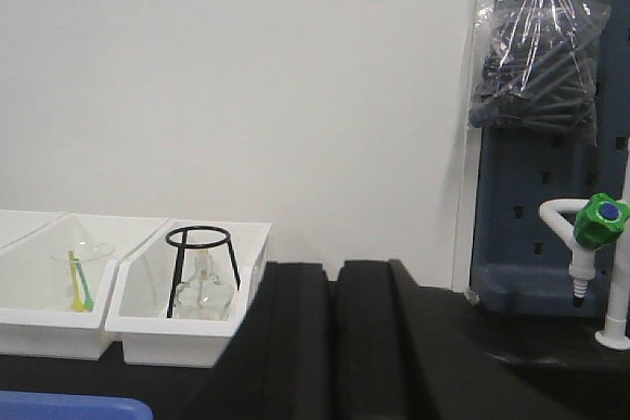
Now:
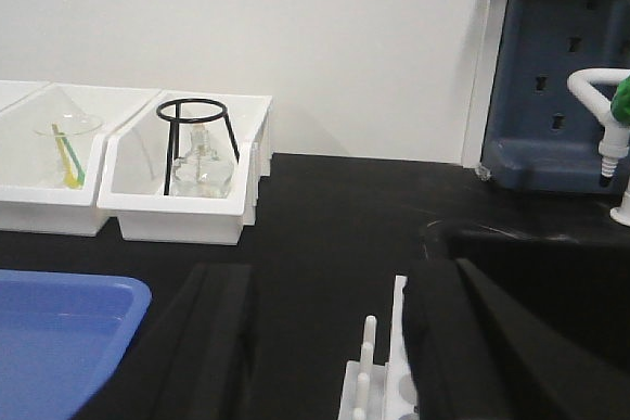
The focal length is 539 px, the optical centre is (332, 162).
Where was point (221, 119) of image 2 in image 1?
[225, 245]
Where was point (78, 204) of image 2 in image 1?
[86, 327]
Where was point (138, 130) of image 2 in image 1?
[146, 256]
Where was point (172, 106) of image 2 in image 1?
[180, 233]
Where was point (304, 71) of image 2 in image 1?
[301, 200]
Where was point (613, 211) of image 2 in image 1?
[597, 334]
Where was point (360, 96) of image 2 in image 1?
[353, 223]
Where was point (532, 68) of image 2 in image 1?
[510, 198]
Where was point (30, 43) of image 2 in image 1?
[52, 177]
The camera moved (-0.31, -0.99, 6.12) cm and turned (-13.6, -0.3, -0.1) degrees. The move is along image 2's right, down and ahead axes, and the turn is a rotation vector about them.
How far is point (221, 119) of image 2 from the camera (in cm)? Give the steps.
Same point in image 1: (225, 245)
Lens distortion: small
With the camera's turn undone = (225, 245) rotated by (13.6, 0.3, 0.1) degrees = (229, 116)
Parallax in x = 229 - 221 = 8 px, too small to triangulate
Depth by eye: about 65.4 cm
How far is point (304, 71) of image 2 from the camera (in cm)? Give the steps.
Same point in image 1: (301, 200)
Lens distortion: small
With the camera's turn undone = (301, 200) rotated by (13.6, 0.3, 0.1) degrees = (304, 71)
Parallax in x = 304 - 304 = 0 px, too small to triangulate
Depth by eye: about 79.1 cm
